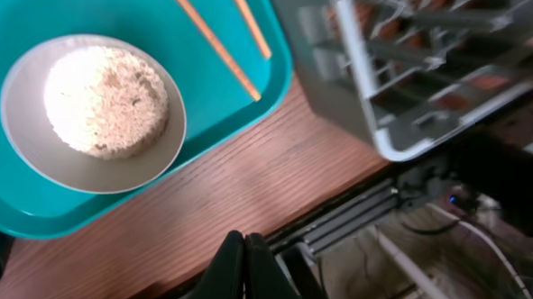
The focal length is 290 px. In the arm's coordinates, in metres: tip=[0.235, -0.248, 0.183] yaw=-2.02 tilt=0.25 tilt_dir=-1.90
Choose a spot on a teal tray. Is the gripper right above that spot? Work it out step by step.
Teal tray: pixel (10, 14)
Spot straight below the gripper: (191, 93)
Offset right in the image ≈ -0.125 m
Offset up in the image ≈ 0.066 m
Image right, in the arm's axes = (cos(yaw), sin(yaw)) = (cos(-2.02), sin(-2.02)) = (-0.434, -0.901)
Image up, in the arm's axes = (-sin(yaw), cos(yaw)) = (0.901, -0.434)
Move = offset right * image right + offset up * image up = -0.125 * (-0.434, -0.901) + 0.066 * (0.901, -0.434) = (0.114, 0.084) m
New position = tip + move = (0.235, -0.248) + (0.114, 0.084) = (0.349, -0.164) m
Length of the move = sqrt(0.114^2 + 0.084^2) = 0.142 m
Lined up (within 0.02 m)? 0.142 >= 0.02, so no
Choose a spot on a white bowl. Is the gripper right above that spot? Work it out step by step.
White bowl: pixel (22, 140)
Spot straight below the gripper: (191, 93)
Offset right in the image ≈ -0.123 m
Offset up in the image ≈ -0.014 m
Image right, in the arm's axes = (cos(yaw), sin(yaw)) = (cos(-2.02), sin(-2.02)) = (-0.434, -0.901)
Image up, in the arm's axes = (-sin(yaw), cos(yaw)) = (0.901, -0.434)
Move = offset right * image right + offset up * image up = -0.123 * (-0.434, -0.901) + (-0.014) * (0.901, -0.434) = (0.041, 0.117) m
New position = tip + move = (0.235, -0.248) + (0.041, 0.117) = (0.276, -0.131) m
Length of the move = sqrt(0.041^2 + 0.117^2) = 0.124 m
Lined up (within 0.02 m)? 0.124 >= 0.02, so no
